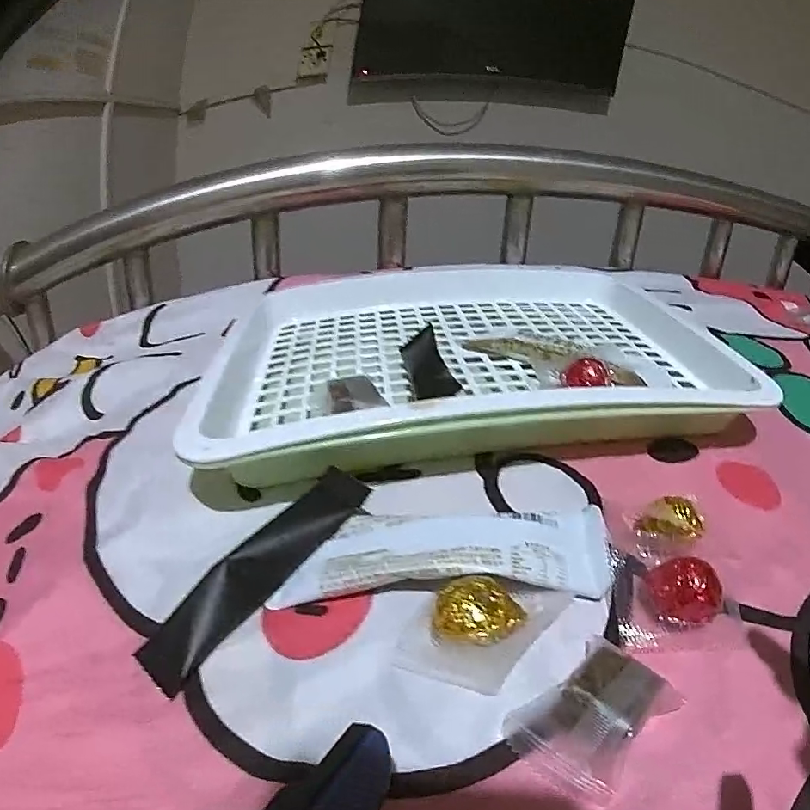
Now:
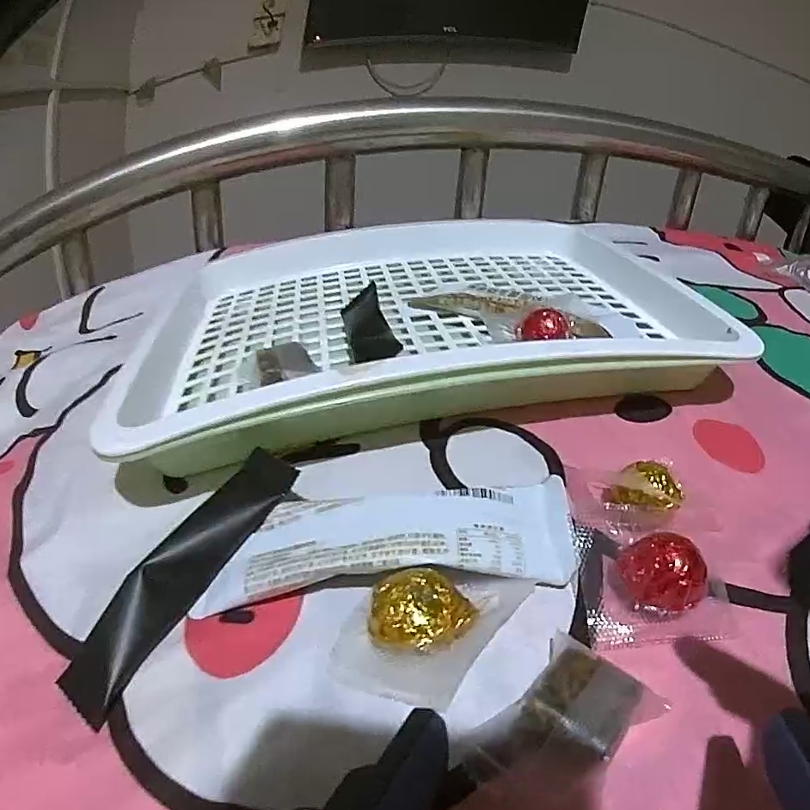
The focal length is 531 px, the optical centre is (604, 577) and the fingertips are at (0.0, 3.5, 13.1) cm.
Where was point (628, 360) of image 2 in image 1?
[661, 407]
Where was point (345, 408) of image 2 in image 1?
[410, 438]
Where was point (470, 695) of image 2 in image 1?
[517, 682]
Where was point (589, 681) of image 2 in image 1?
[619, 674]
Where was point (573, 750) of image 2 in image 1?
[602, 729]
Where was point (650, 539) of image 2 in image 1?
[674, 561]
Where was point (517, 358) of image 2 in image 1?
[562, 402]
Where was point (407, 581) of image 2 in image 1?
[468, 585]
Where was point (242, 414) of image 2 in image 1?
[319, 436]
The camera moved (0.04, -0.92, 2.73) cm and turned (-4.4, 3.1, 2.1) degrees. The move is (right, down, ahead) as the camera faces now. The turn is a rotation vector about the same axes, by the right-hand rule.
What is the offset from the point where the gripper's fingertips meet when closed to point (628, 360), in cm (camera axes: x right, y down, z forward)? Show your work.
Same point in image 1: (661, 407)
Lens distortion: small
With the camera's turn undone = (661, 407) rotated by (4.4, -3.1, -2.1) degrees = (626, 360)
Parallax in x = 626 - 628 = -2 px, too small to triangulate
Depth by eye ≈ 20.5 cm
Right of the camera ≈ 1.0 cm
Down from the camera ≈ -8.9 cm
From the fingertips = (right, down, depth) - fingertips = (1.0, -8.9, 20.5) - (0.0, 3.5, 13.1) = (1.0, -12.4, 7.4) cm
Would the fingertips close on that exact spot? no
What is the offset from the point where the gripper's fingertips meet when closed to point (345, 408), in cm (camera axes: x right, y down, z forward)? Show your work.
Same point in image 1: (410, 438)
Lens distortion: too large to triangulate
Depth by eye ≈ 17.1 cm
Right of the camera ≈ -9.5 cm
Down from the camera ≈ -6.2 cm
From the fingertips = (right, down, depth) - fingertips = (-9.5, -6.2, 17.1) - (0.0, 3.5, 13.1) = (-9.5, -9.7, 4.0) cm
Would the fingertips close on that exact spot? no
